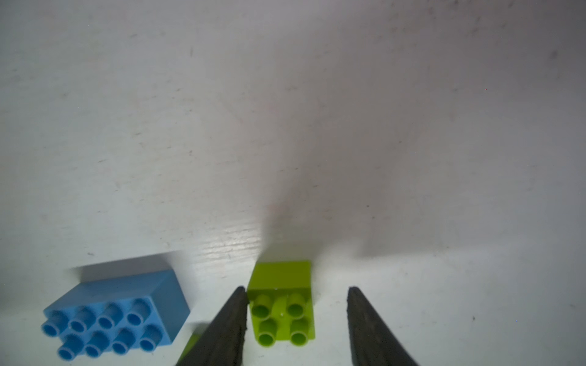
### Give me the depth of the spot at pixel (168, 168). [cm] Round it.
10 centimetres

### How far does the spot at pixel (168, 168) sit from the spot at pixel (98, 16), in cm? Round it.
6 centimetres

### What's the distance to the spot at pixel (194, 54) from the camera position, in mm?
89 millimetres

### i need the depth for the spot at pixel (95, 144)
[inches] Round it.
4 inches

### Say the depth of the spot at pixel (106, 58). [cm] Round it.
9 centimetres

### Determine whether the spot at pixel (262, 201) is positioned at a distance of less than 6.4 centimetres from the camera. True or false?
false

